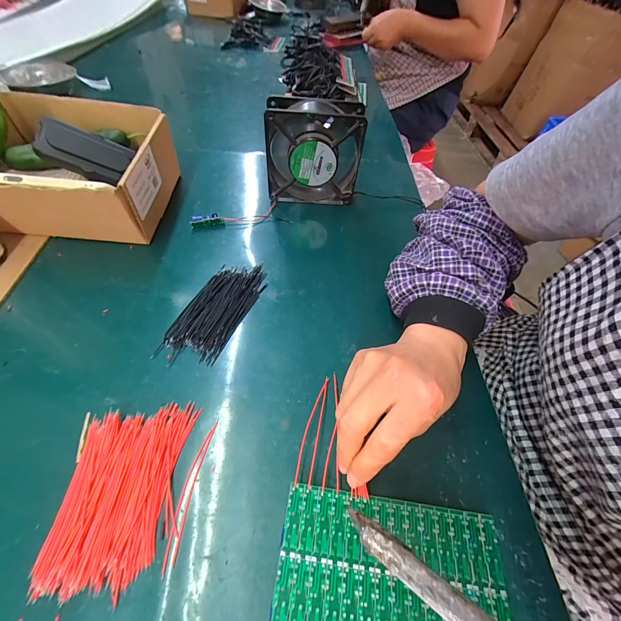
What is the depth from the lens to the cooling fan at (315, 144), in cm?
39.4
